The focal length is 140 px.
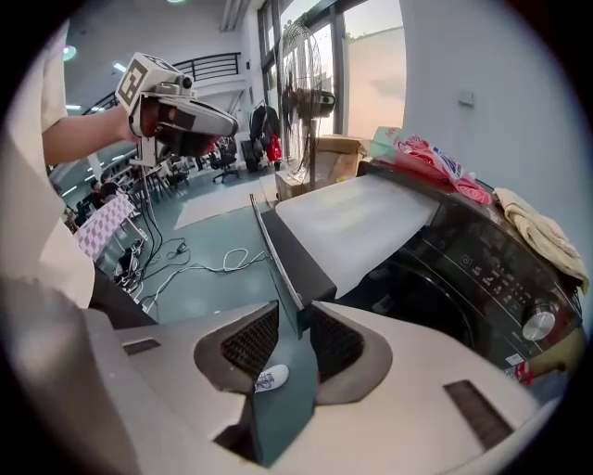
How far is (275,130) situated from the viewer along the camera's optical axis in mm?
2341

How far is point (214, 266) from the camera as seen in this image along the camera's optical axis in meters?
1.09

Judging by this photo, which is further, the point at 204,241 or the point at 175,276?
the point at 204,241

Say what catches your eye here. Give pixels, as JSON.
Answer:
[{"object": "washing machine", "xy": [481, 268]}]

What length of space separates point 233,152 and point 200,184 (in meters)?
1.13

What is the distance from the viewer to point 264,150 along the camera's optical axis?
261.1 cm

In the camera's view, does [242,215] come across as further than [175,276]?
Yes

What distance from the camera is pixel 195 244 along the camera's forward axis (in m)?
1.30

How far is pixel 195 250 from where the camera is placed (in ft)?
4.05

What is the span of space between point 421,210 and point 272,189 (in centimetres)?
220.2

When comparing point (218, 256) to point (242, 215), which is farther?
point (242, 215)

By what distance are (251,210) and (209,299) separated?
1193 millimetres

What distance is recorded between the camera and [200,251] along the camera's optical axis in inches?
48.01

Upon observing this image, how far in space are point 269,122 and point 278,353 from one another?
10.610 ft

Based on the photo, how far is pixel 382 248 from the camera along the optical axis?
16.0 centimetres

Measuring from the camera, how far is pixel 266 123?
218.7cm

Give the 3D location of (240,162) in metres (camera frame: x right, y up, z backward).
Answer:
(-1.462, 1.897, -3.211)

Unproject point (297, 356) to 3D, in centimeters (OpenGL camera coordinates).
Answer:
(0.3, -64.4, -61.6)
